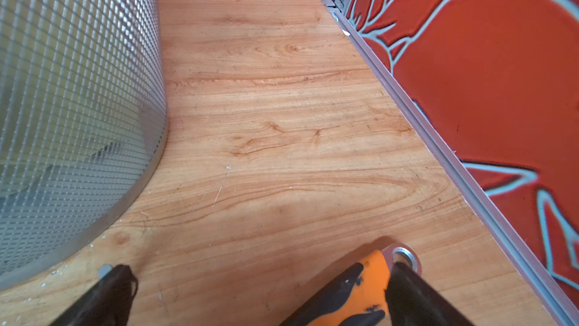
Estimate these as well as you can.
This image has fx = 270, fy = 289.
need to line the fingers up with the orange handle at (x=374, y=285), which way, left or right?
Right
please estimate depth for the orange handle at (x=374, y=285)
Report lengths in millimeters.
About 162 mm
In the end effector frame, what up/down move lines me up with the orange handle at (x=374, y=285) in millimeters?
Down: 65 mm
